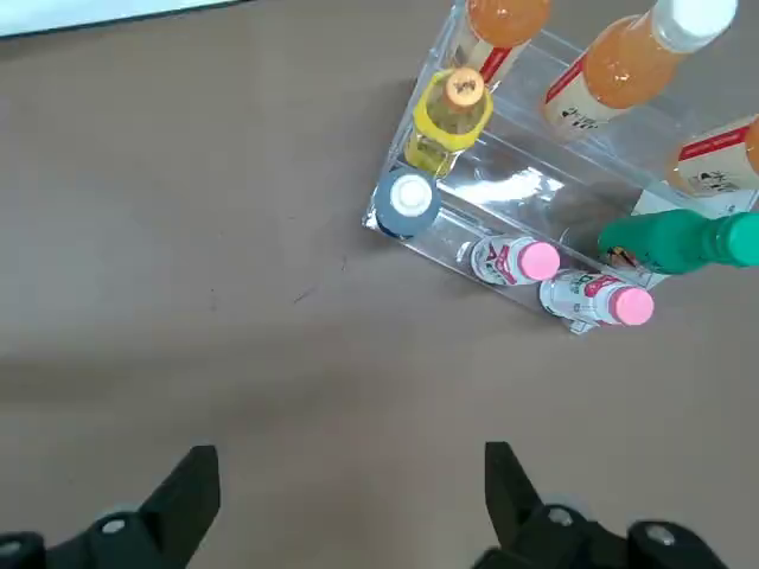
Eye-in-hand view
Hand cam up/down from the gripper's centerline for the yellow-capped bottle located at column 454, row 107: Up.
the yellow-capped bottle located at column 454, row 107 sideways correction: 64 mm to the right.
